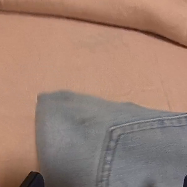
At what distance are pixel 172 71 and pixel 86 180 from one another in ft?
0.750

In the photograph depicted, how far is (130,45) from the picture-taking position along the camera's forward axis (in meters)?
0.314

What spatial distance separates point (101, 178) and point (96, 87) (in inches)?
4.64

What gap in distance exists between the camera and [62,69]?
24.2cm

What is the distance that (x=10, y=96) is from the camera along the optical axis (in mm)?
198

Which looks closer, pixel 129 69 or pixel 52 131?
pixel 52 131

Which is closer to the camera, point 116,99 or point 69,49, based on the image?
point 116,99

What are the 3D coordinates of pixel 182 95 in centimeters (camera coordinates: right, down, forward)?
(12.6, 0.1, 25.6)

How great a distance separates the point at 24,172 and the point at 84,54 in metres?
0.177

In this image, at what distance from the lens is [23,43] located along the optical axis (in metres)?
0.265

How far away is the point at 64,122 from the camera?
0.555 ft

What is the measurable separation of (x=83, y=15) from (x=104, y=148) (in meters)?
0.258

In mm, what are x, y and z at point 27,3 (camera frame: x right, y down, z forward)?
(-125, -171, 321)

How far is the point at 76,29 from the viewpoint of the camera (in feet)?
1.034

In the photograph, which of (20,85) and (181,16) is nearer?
(20,85)

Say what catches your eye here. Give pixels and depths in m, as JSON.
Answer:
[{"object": "duvet", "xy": [147, 5], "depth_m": 0.319}]

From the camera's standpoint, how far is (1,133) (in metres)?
0.167

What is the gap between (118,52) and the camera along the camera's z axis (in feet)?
0.953
